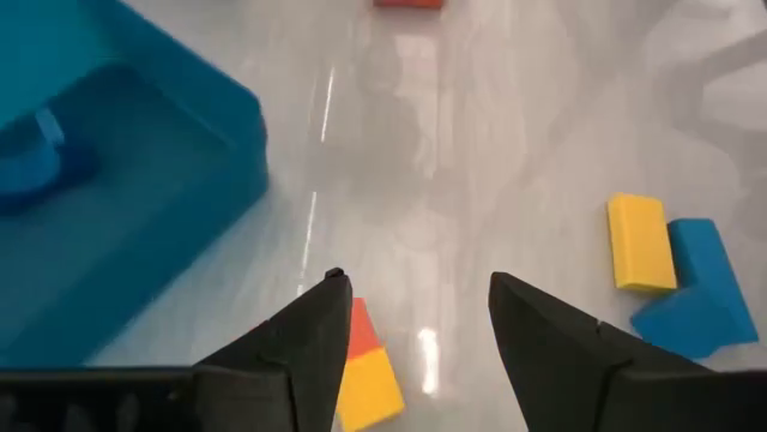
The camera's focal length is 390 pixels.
[request] To slide the yellow cube at x=642, y=262 away from the centre of the photo, which side of it should you push on, left or right?
[reply] left
[request] Which way, right or left, is the correct direction to pan the camera to centre the blue bin at x=171, y=137?
[reply] left
